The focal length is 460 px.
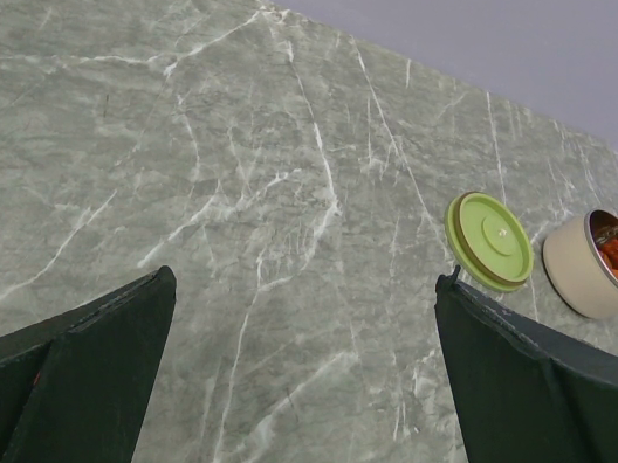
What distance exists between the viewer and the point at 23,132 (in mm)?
302

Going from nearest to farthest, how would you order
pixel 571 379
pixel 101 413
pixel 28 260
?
1. pixel 571 379
2. pixel 101 413
3. pixel 28 260

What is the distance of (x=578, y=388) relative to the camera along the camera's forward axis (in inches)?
2.57

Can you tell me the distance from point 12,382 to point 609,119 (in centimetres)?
91.0

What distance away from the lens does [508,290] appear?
0.460 meters

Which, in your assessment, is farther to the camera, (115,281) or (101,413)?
(115,281)

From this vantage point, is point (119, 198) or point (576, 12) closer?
point (119, 198)

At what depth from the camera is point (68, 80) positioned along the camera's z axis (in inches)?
13.25

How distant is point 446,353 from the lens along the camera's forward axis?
136 mm

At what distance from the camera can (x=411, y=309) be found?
0.391m

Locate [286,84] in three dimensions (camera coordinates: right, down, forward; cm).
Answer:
(-2.2, -14.5, 45.3)

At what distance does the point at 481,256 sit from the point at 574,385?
410mm

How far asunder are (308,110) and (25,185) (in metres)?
0.257

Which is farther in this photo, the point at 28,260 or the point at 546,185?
the point at 546,185

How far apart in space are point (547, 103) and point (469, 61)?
0.183 m

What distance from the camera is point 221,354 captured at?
0.295 meters

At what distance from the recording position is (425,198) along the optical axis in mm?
473

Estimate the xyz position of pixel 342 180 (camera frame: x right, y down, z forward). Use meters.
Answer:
(0.031, -0.047, 0.426)

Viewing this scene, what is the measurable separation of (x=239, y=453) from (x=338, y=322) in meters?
0.118

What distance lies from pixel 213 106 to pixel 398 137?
211 millimetres

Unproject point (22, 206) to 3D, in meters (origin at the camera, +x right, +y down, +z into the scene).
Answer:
(-0.173, -0.015, 0.280)

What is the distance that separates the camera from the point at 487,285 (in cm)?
45.0

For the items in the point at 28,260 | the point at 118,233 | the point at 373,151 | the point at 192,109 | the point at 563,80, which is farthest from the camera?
the point at 563,80
